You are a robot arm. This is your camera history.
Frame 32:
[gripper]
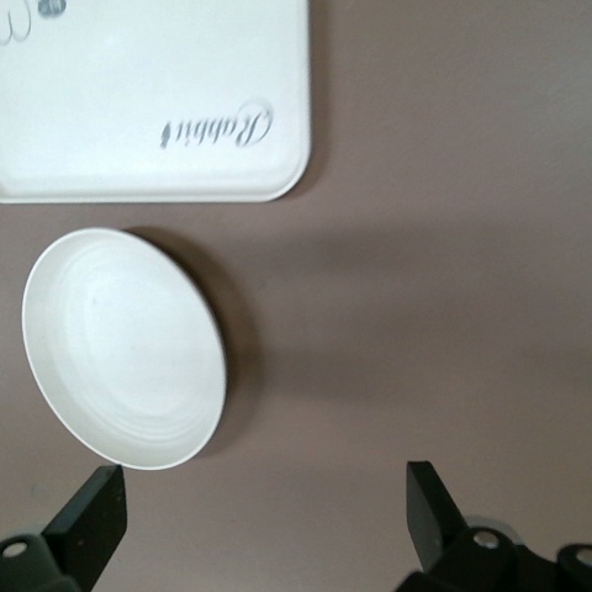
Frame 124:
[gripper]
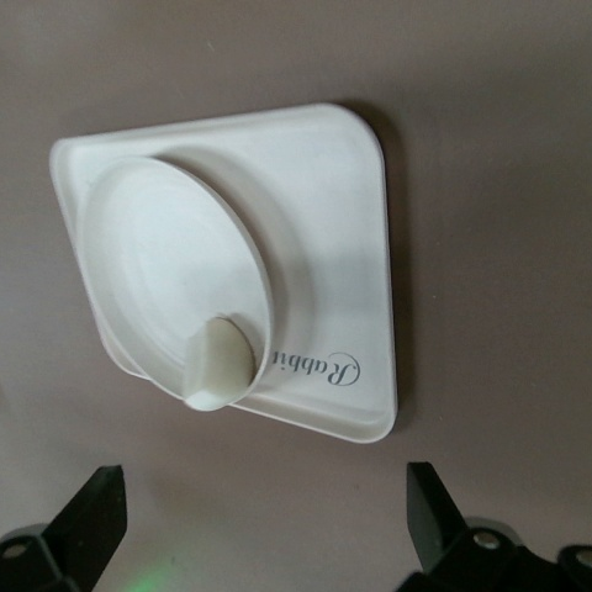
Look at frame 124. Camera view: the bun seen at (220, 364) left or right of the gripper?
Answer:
I'm going with left.
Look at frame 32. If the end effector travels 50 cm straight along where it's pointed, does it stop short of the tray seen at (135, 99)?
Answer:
No
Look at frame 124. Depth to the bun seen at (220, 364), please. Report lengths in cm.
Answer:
34.6 cm, roughly.
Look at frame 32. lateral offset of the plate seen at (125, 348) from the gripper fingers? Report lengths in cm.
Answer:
13.1 cm left, roughly.
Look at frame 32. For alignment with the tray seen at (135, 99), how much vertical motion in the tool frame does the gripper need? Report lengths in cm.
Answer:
Moving 17.9 cm up aligns it.
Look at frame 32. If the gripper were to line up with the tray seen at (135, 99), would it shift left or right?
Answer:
The answer is left.
